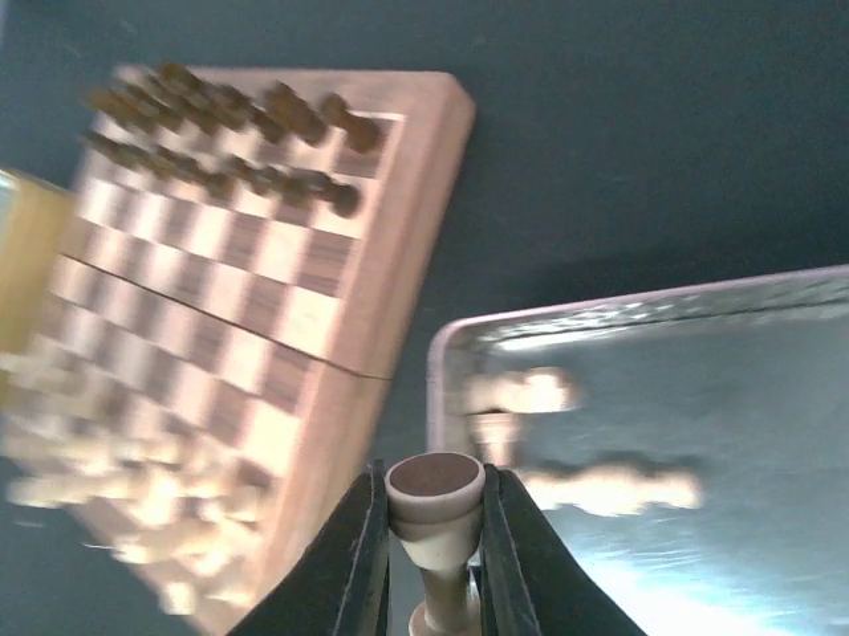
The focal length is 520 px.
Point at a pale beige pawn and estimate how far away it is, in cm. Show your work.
Pixel: (544, 390)
Edges: (521, 371), (521, 412)
Size in pixels = 412 − 371 = 41 px
True size ≈ 1.6 cm
Depth = focal length × true size ÷ size in pixels = 520 × 1.6 ÷ 41 = 20.3 cm
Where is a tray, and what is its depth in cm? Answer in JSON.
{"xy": [720, 378], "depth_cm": 18.0}
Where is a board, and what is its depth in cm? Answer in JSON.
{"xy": [234, 325], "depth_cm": 27.3}
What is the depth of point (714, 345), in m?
0.183
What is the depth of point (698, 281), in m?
0.192
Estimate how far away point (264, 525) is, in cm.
23.9
